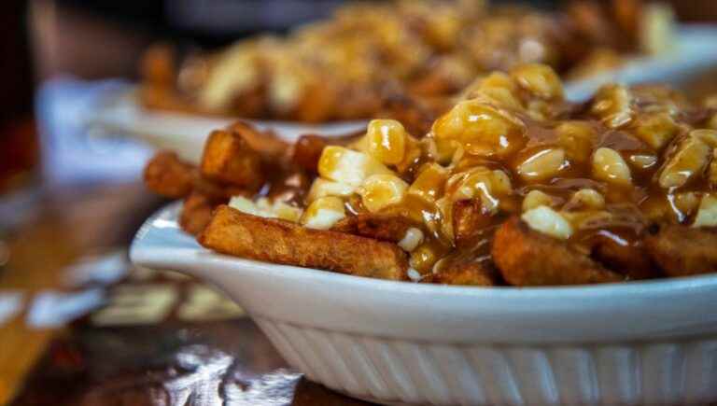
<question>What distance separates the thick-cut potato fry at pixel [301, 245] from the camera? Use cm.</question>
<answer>Around 45.5 centimeters.</answer>
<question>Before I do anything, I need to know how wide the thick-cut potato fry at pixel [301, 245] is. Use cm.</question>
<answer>roughly 1.2 centimeters</answer>
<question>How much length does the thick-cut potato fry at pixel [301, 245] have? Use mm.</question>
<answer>I'd guess 63 millimeters.</answer>
